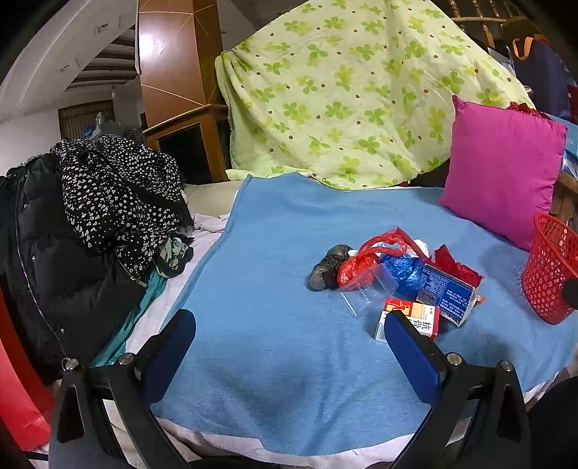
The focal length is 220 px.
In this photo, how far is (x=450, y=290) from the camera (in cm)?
23.4

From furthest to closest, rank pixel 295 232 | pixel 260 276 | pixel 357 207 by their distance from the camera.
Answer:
pixel 357 207 → pixel 295 232 → pixel 260 276

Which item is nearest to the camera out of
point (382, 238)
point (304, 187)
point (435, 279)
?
point (435, 279)

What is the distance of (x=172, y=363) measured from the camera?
0.073m

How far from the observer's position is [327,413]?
0.637ft

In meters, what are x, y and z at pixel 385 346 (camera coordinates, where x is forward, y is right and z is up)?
(0.258, 0.134, -0.153)

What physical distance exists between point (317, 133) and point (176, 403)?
1.079m

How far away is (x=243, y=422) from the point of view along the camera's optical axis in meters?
0.195

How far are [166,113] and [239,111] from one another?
38.3 cm

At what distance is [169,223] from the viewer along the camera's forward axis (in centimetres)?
58.5

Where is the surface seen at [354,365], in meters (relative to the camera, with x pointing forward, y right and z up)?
(0.245, 0.085, -0.169)

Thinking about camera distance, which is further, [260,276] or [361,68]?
[361,68]

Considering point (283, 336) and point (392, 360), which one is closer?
point (392, 360)

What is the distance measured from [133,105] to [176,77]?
3948mm

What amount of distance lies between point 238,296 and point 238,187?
0.553 metres

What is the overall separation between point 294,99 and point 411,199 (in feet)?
2.347

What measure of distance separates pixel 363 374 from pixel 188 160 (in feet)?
3.638

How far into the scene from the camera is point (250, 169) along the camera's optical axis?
3.615ft

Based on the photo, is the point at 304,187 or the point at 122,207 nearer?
the point at 122,207

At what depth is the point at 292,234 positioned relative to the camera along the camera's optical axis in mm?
574

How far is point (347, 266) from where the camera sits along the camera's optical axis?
0.357m

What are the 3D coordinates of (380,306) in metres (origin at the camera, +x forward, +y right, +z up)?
(0.322, 0.147, -0.114)

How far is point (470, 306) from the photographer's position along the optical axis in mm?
208
